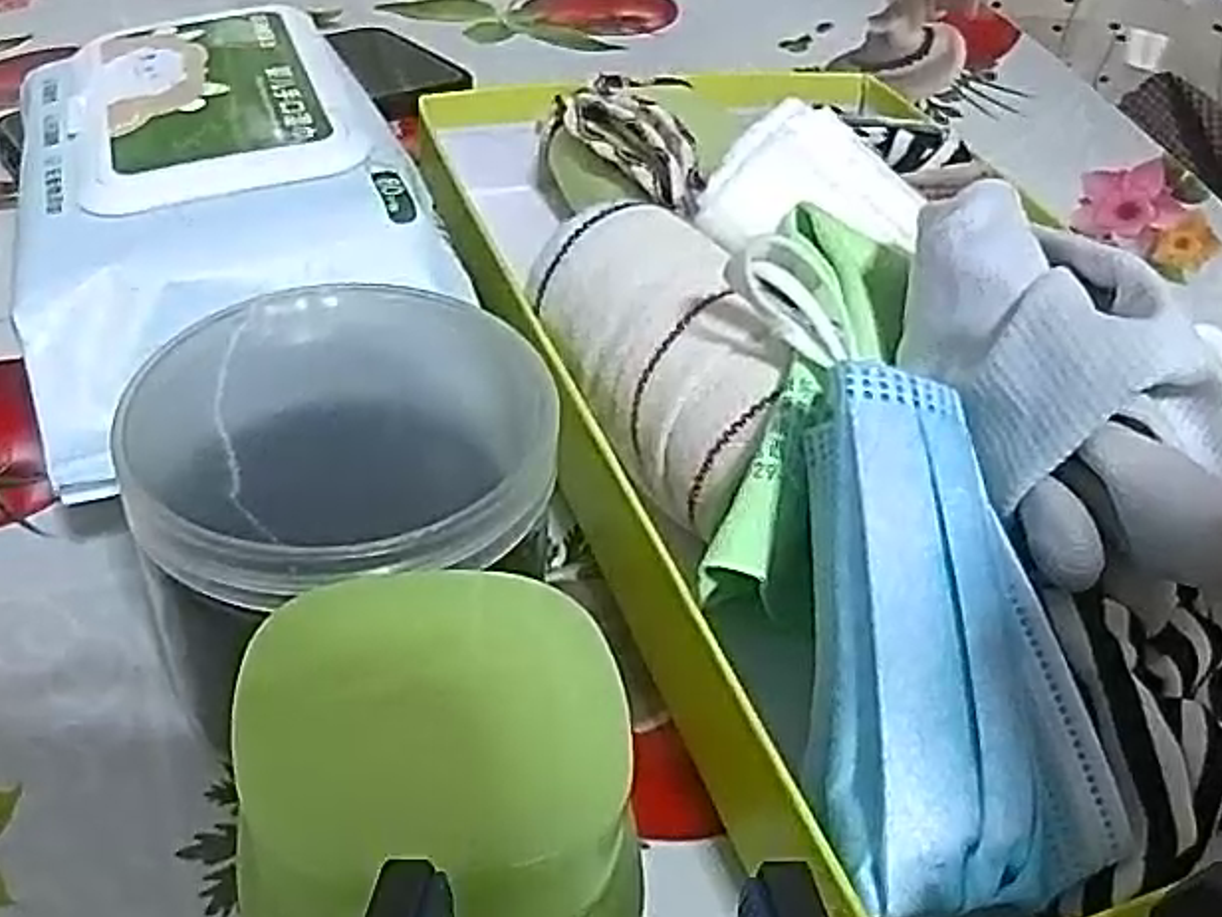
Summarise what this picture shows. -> A yellow-green box holding a blue face mask, a rolled beige cloth and other fabric items sits beside a pack of wipes, a clear container and a light green object on a patterned table.
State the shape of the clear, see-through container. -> It is cylindrical with a round top.
Judging by the image, how wide do you think the rolled beige cloth at (649, 330) is in centimetres? A rough figure will do. -> 4
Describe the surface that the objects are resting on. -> They rest on a pale table covering printed with colourful fruit and flowers.
How far back from the lens is the wipes pack at (193, 173) in centimetres? A rough figure will do. -> 23
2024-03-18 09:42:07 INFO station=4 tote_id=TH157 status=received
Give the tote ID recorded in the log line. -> TH157
